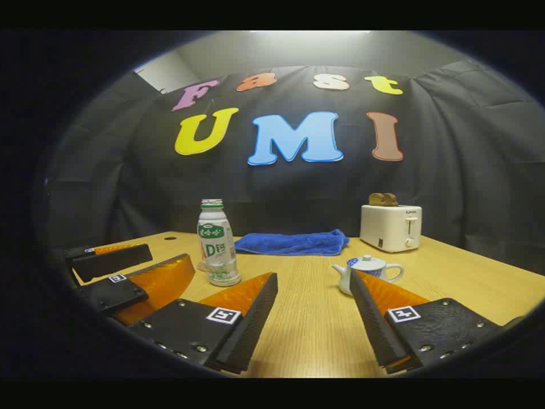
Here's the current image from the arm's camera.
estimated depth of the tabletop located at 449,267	23.3 centimetres
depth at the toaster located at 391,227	41.0 centimetres
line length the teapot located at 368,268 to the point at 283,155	56.8 centimetres
